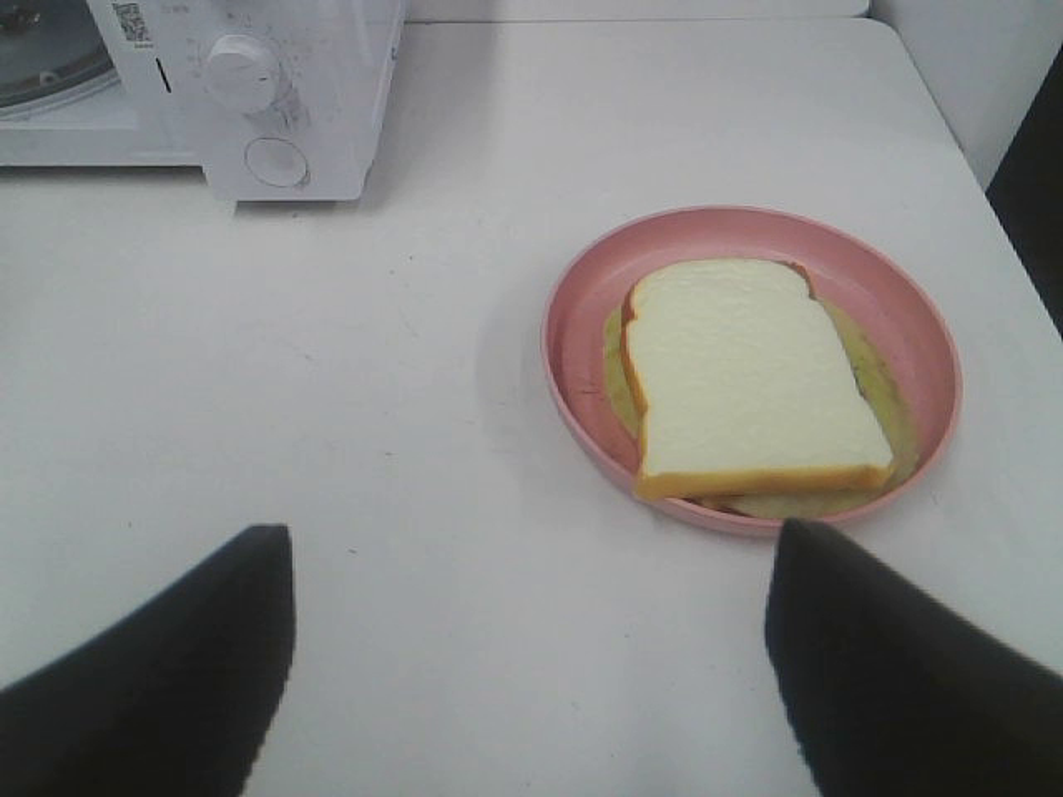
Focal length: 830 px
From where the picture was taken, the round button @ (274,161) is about 498 mm away.
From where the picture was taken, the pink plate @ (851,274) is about 465 mm away.
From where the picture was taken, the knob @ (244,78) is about 436 mm away.
